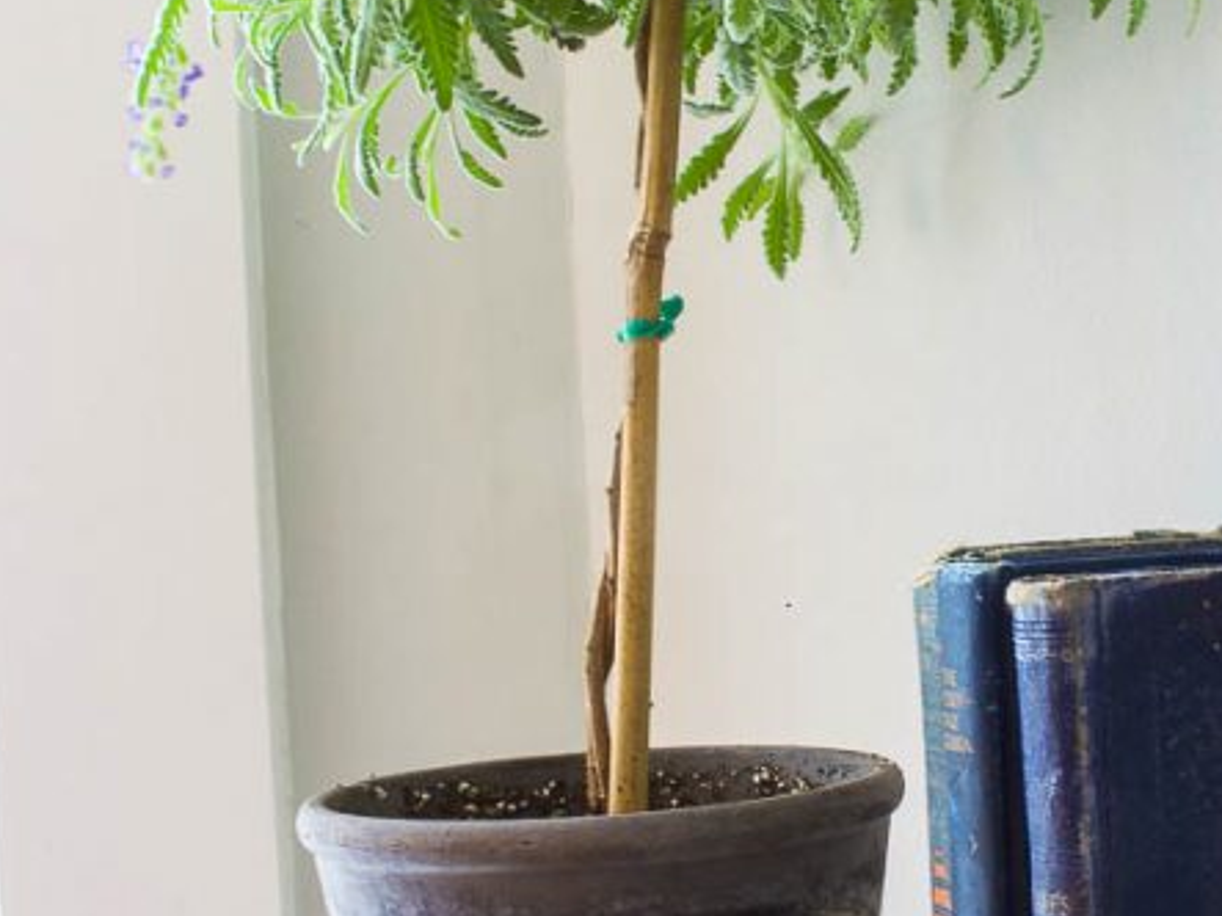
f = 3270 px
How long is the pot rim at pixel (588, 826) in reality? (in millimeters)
123
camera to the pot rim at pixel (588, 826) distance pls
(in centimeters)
66.5
